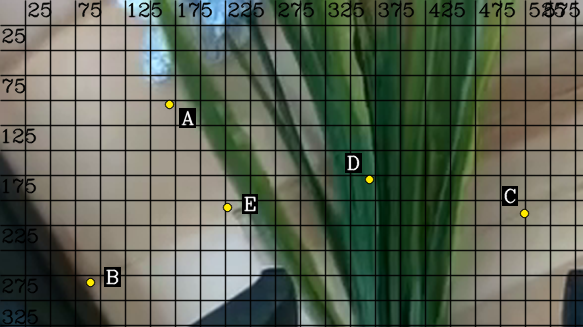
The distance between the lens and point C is 13.2 centimetres.
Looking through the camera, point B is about 16.7 centimetres away.
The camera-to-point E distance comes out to 15.2 centimetres.
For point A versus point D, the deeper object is point A.
